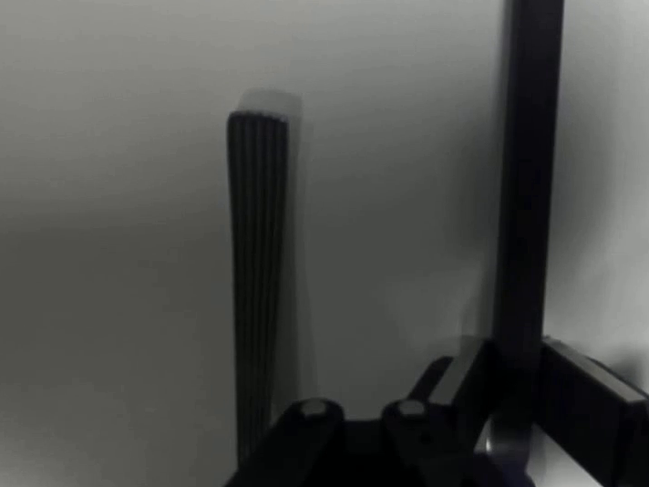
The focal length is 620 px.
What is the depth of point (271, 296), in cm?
15.5
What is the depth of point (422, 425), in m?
0.12
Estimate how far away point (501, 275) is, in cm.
15.2
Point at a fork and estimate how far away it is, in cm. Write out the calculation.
Pixel: (530, 160)
Edge pixels: (501, 172), (552, 175)
Size in the image = √((552 - 501)² + (175 - 172)²) = 51 px
Actual size ≈ 1.2 cm
Depth = focal length × actual size / size in the image = 620 × 1.2 / 51 = 14.6 cm
